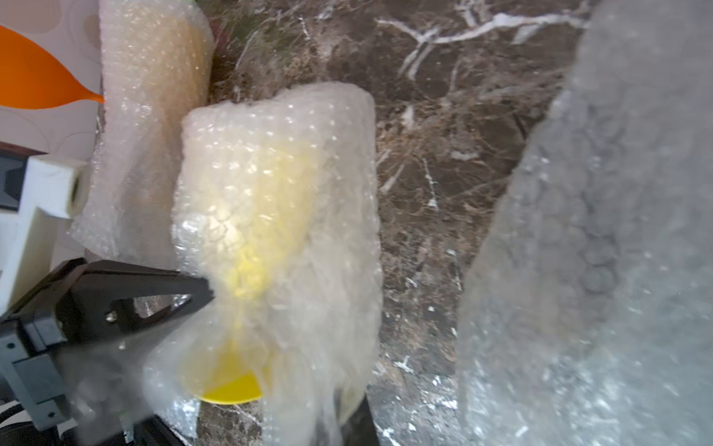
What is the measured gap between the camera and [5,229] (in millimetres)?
157

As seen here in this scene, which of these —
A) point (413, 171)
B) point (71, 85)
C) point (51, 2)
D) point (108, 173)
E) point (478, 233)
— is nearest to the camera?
point (478, 233)

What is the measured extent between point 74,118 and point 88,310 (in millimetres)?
542

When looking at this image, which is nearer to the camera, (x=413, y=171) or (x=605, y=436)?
(x=605, y=436)

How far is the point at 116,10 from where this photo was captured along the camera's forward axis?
25.4 cm

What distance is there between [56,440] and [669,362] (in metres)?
0.55

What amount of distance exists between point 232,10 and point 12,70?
24.9cm

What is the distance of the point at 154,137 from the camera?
0.26 meters

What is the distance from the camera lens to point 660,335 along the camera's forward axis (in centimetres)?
13.4

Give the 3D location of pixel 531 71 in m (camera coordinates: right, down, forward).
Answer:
(0.097, -0.078, 0.173)

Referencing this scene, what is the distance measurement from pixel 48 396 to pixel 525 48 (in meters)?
0.32

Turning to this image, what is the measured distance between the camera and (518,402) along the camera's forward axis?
16.1 centimetres

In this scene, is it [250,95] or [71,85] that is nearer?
[250,95]

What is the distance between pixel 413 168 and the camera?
203 mm

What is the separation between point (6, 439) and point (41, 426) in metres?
0.25

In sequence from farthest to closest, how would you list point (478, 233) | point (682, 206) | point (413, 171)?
point (413, 171) → point (478, 233) → point (682, 206)

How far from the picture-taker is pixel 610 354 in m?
0.14

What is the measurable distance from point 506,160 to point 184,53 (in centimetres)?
28.8

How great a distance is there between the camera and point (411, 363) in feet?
0.64

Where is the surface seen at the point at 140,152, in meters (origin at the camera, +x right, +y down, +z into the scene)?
(-0.196, -0.059, 0.262)

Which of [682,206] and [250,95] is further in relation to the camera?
[250,95]

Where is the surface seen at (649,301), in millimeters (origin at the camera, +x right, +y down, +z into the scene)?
(130, 33, 136)

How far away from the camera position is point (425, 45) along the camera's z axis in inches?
8.07
